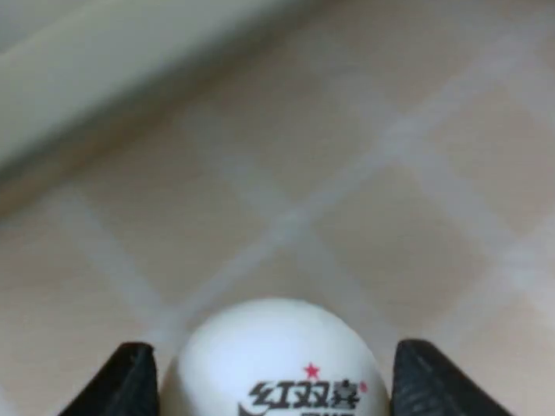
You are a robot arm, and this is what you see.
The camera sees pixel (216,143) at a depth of 197 mm.
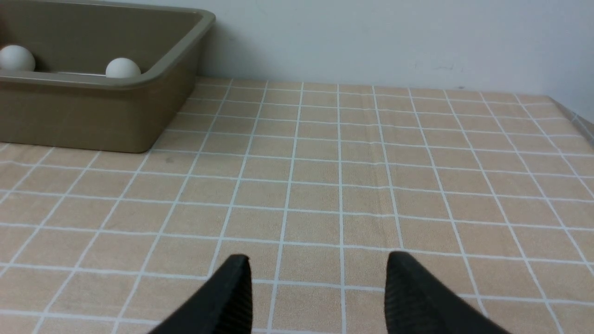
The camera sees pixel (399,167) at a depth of 426 mm.
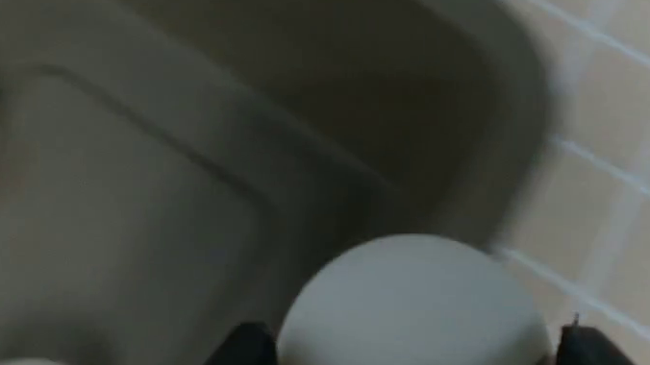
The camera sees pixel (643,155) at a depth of 309 mm.
